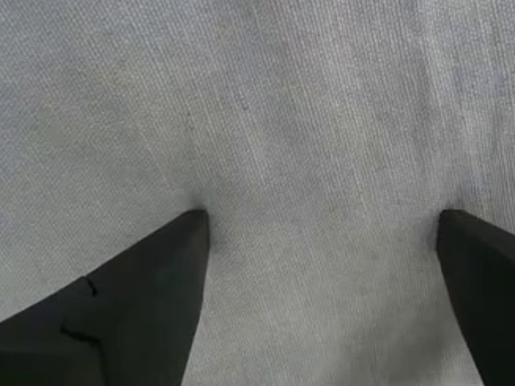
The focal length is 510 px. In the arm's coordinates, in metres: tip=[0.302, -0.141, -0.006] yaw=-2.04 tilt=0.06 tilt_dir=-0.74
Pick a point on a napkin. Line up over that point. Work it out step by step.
Napkin: at (337, 76)
Going straight down, the gripper lands at: (334, 235)
Offset right in the image ≈ -0.001 m
Offset up in the image ≈ 0.034 m
Image right, in the arm's axes = (cos(yaw), sin(yaw)) = (cos(-2.04), sin(-2.04)) = (-0.452, -0.892)
Image up, in the arm's axes = (-sin(yaw), cos(yaw)) = (0.892, -0.452)
Move = offset right * image right + offset up * image up = -0.001 * (-0.452, -0.892) + 0.034 * (0.892, -0.452) = (0.031, -0.014) m
New position = tip + move = (0.302, -0.141) + (0.031, -0.014) = (0.333, -0.155) m
Length of the move = sqrt(0.031^2 + (-0.014)^2) = 0.034 m
Already lined up (within 0.02 m)? 0.034 >= 0.02, so no
